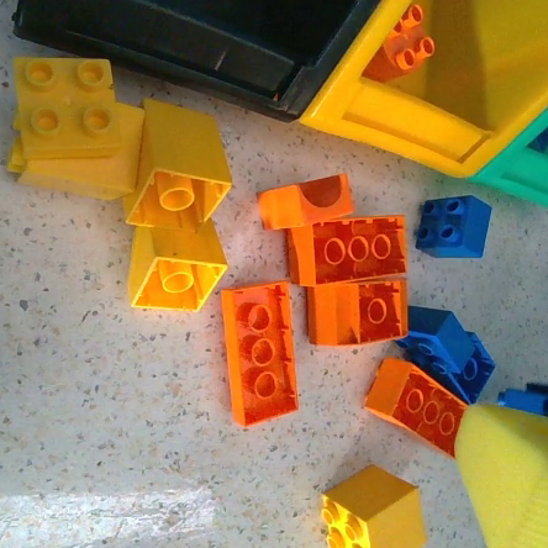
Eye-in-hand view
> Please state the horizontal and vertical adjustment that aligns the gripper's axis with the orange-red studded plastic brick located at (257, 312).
0.02 m right / 0.06 m down.
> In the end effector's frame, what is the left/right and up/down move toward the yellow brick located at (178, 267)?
0.02 m left / 0.02 m down.
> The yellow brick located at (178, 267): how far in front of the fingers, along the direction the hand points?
0.10 m.
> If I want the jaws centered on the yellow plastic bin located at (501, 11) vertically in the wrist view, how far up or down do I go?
0.07 m up.
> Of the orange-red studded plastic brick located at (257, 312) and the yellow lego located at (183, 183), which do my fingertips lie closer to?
The yellow lego.
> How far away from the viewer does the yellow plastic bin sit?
0.25 m.
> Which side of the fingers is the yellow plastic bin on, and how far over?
0.15 m right.
